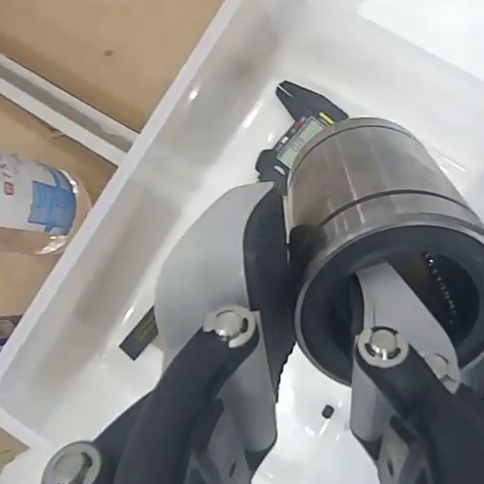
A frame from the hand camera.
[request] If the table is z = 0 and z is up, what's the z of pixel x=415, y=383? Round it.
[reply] 0.25 meters.
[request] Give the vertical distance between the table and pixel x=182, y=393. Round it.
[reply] 0.25 meters.
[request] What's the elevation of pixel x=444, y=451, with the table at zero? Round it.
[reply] 0.26 meters.
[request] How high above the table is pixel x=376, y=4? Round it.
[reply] 0.00 meters.
